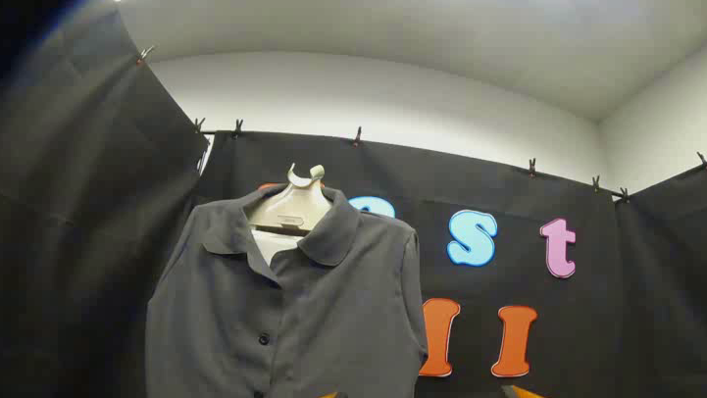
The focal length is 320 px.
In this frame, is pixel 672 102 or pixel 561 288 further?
pixel 672 102

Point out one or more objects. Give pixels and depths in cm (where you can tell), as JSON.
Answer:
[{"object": "dark grey button-up shirt", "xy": [286, 330], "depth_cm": 43.7}, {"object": "hanger", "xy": [294, 207]}]

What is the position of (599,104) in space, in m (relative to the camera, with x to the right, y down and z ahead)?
(2.171, -1.196, 2.272)

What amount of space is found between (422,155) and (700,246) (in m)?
1.41

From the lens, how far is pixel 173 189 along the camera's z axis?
1270 millimetres

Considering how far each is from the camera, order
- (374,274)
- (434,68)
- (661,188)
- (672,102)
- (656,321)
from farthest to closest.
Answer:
(434,68)
(672,102)
(661,188)
(656,321)
(374,274)

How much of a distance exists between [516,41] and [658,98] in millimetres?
1298

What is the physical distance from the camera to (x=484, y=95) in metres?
2.52

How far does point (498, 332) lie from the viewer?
1.04 m

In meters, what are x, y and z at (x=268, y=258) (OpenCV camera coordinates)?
(-0.142, 0.104, 0.506)

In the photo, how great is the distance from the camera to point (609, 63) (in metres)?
1.81

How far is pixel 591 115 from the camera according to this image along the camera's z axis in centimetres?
243.9

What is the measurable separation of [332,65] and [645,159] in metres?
2.71

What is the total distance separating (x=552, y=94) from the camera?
244.0 centimetres

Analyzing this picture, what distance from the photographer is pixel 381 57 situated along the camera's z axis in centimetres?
265.5

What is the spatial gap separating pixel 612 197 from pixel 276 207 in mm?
1819

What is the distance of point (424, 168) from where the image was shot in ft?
4.71

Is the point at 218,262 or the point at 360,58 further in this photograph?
the point at 360,58
